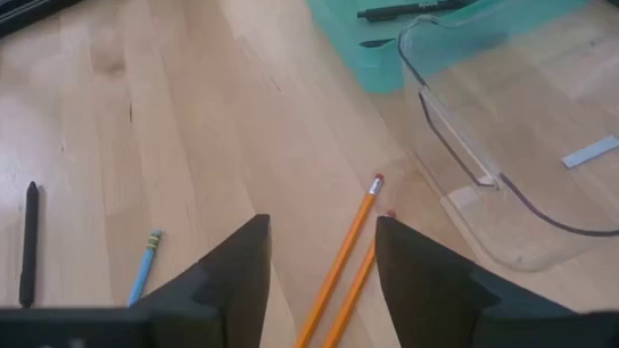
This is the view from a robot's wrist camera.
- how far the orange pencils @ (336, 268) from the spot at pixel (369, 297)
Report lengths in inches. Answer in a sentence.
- Measured in 3D, the distance from the orange pencils @ (336, 268) to the spot at pixel (369, 297) is 1.2 in.
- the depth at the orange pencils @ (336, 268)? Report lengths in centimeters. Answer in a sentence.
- From where the picture was taken, the orange pencils @ (336, 268) is about 27.8 cm away.
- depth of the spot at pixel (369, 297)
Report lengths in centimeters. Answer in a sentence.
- Looking through the camera, the spot at pixel (369, 297) is about 26.6 cm away.
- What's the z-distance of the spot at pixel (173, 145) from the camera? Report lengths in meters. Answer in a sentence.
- Along the camera's viewing axis, the spot at pixel (173, 145) is 0.376 m out.
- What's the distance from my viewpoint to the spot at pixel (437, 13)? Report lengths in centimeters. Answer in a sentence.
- The estimated depth of the spot at pixel (437, 13) from the camera is 39.2 cm.
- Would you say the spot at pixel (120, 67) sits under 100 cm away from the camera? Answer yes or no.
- yes
